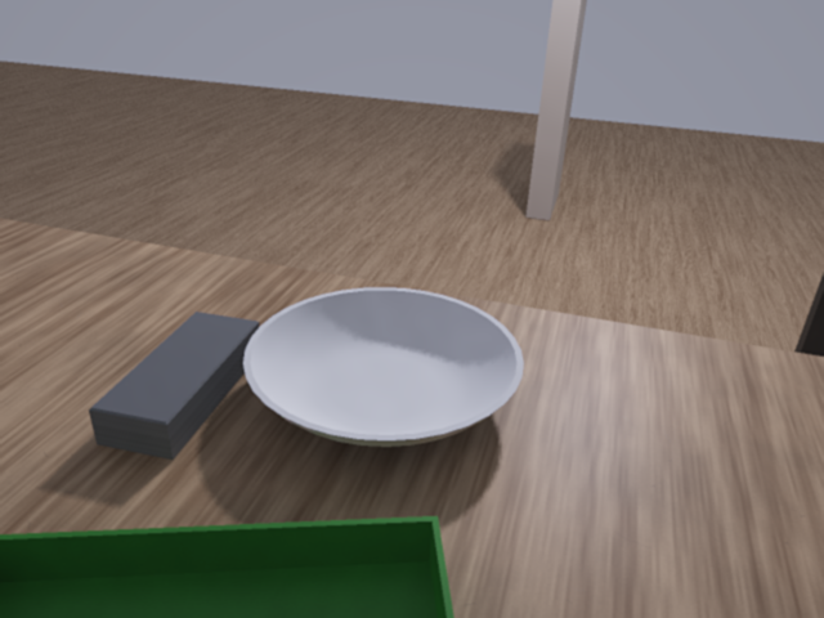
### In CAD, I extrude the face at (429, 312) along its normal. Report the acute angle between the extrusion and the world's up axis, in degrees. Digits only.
47

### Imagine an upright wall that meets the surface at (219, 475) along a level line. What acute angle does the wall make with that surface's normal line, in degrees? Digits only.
0

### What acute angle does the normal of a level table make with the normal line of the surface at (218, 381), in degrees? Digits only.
90

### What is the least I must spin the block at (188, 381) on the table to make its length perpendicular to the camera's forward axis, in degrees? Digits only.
77

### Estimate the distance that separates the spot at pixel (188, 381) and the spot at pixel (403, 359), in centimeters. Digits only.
10.3

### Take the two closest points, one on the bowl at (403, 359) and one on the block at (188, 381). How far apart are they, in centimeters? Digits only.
0.8

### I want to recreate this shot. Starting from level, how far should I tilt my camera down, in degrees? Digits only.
29

